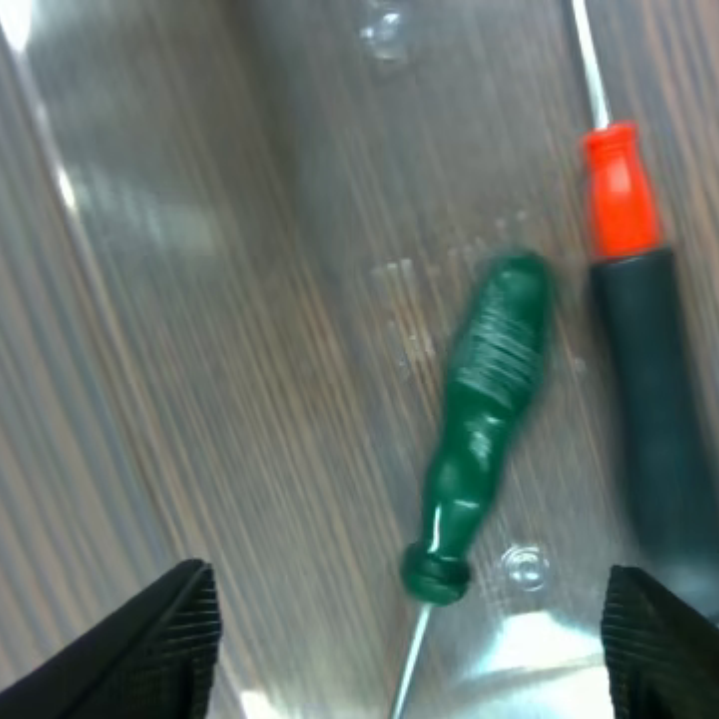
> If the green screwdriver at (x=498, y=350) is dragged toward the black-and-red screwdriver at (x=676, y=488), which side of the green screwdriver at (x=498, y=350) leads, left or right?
right
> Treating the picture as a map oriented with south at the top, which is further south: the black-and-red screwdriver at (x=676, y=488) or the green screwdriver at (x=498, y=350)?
the green screwdriver
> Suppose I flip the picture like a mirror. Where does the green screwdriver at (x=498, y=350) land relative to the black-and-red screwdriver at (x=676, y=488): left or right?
right
